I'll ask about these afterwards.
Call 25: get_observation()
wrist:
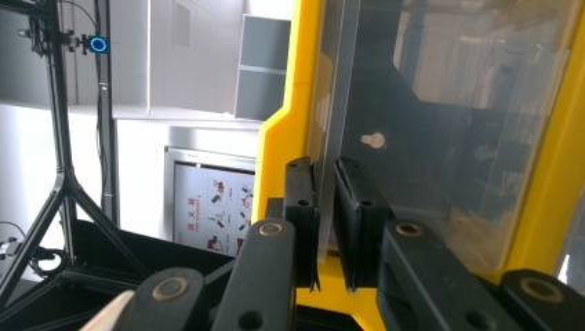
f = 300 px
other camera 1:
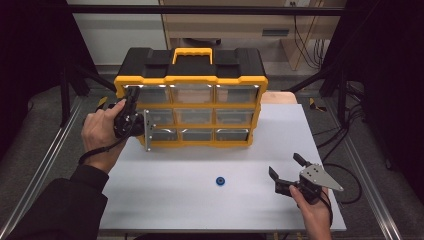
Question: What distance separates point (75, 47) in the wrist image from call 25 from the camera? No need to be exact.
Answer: 1.2 m

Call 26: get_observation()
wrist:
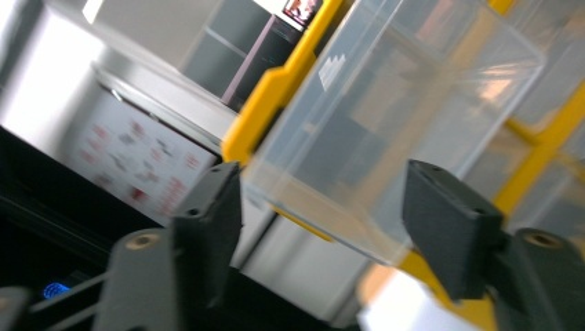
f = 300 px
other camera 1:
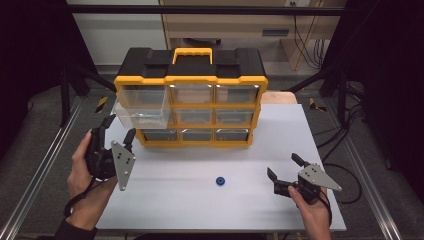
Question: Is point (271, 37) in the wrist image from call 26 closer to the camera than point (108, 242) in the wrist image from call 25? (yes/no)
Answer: no

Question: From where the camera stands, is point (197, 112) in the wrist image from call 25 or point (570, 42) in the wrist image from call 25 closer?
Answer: point (570, 42) in the wrist image from call 25

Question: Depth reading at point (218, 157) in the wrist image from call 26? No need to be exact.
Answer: 1.3 m

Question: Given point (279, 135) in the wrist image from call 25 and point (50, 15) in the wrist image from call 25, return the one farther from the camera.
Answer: point (50, 15) in the wrist image from call 25

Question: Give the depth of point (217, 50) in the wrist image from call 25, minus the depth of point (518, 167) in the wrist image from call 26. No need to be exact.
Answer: 1.9 m

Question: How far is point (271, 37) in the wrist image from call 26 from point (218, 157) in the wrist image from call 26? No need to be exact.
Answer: 0.8 m

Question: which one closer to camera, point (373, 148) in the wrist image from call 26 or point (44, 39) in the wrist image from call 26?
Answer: point (373, 148) in the wrist image from call 26

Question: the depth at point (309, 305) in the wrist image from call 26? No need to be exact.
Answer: 1.6 m

